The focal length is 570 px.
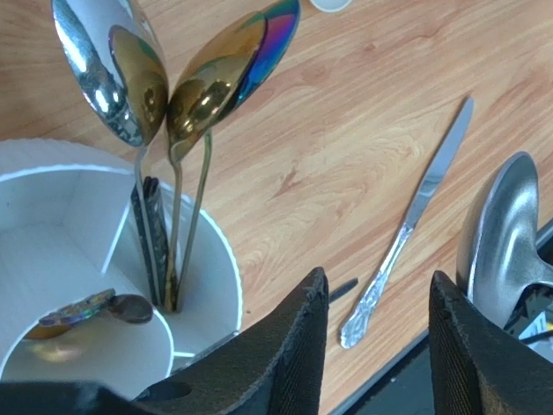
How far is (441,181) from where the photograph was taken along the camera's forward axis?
474 mm

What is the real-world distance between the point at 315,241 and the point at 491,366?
13.46 inches

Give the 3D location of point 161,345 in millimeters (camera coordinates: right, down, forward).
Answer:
(-46, 57, 246)

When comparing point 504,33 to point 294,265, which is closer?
point 294,265

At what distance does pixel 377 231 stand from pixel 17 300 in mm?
278

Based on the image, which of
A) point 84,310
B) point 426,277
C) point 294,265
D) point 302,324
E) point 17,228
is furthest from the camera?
point 426,277

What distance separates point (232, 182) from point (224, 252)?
0.344 feet

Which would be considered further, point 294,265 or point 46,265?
point 294,265

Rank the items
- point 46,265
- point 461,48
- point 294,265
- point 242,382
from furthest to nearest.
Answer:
point 461,48, point 294,265, point 46,265, point 242,382

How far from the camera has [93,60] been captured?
7.15 inches

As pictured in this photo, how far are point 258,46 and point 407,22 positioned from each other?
10.92 inches

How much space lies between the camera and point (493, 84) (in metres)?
0.477

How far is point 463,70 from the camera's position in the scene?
455mm

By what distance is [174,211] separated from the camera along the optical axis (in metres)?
0.255

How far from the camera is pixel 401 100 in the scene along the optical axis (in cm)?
43.0

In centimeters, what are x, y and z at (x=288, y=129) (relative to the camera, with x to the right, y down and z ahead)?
(0.9, -5.2, 38.6)

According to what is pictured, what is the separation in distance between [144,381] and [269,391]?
0.185 metres

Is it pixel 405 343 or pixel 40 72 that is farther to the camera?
pixel 405 343

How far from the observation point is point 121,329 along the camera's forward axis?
26.0 cm

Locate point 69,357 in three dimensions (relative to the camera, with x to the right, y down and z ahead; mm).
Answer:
(-88, 65, 268)

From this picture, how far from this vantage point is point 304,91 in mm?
384

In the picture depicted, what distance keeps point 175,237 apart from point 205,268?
29 millimetres

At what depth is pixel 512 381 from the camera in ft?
0.245
